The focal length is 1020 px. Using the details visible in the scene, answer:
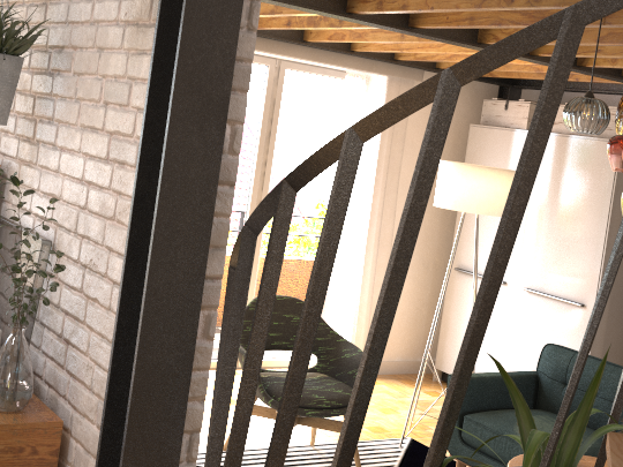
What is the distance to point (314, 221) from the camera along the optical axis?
7659mm

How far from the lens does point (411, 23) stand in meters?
5.16

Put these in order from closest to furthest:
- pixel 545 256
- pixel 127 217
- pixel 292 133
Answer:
pixel 127 217, pixel 545 256, pixel 292 133

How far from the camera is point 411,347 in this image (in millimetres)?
8046

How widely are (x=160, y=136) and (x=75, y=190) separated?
0.65 metres

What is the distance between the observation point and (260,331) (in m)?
2.32

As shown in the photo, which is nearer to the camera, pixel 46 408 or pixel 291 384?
pixel 291 384

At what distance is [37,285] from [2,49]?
0.68 m

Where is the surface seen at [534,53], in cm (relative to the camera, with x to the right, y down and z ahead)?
(125, -101, 562)

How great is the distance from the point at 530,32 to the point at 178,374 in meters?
1.04

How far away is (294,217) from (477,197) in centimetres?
202

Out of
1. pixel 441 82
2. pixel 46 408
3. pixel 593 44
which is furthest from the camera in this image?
pixel 593 44

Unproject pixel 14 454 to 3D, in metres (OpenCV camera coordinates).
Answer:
(-0.73, 0.55, 2.63)

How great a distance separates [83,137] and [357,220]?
4.76 m

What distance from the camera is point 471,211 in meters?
5.87

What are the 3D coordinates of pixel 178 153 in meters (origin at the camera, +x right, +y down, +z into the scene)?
(-0.28, -0.17, 2.14)

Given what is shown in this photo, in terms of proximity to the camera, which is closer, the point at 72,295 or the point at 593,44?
the point at 72,295

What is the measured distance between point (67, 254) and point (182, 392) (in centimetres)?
77

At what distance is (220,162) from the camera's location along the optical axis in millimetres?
2199

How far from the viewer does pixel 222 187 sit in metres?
2.34

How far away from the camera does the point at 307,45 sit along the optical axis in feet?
22.7

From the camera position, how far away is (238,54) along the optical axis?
2.30 m

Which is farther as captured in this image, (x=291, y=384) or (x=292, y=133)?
(x=292, y=133)
